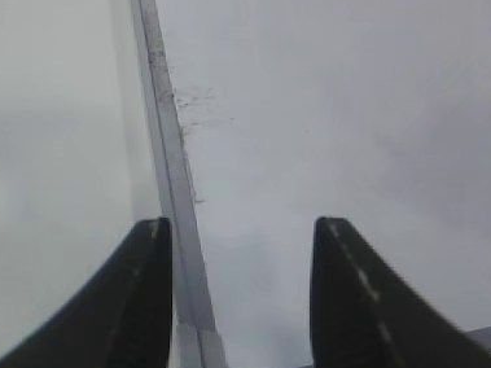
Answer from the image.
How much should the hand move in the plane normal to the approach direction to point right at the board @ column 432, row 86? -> Go 0.122 m right and 0.061 m down.
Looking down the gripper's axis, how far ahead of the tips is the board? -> Looks like 0.276 m.
